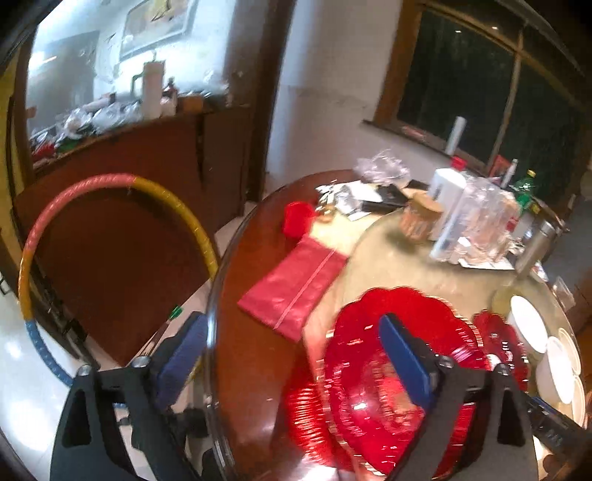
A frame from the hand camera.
Point to the red cup, then give the depth in cm.
Answer:
(296, 217), 37.0 cm
Locate the red cloth pouch with one point.
Answer:
(296, 285)
Where in the image do you see a red scalloped plate, and how far from the camera (in cm)?
Answer:
(370, 333), 18.9 cm
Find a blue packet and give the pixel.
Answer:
Not visible
